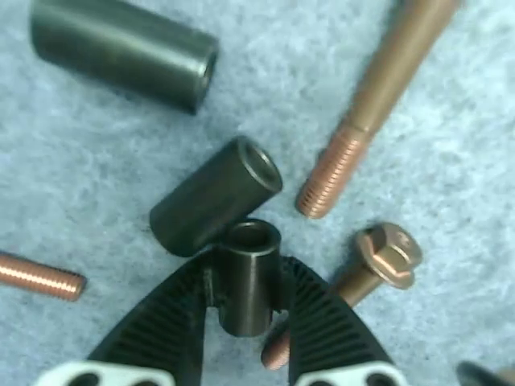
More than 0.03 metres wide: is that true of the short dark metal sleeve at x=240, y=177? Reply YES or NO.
NO
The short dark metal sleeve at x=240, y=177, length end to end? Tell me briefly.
About 0.038 metres, I think.
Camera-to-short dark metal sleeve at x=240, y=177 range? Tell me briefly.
Somewhere near 0.087 metres.
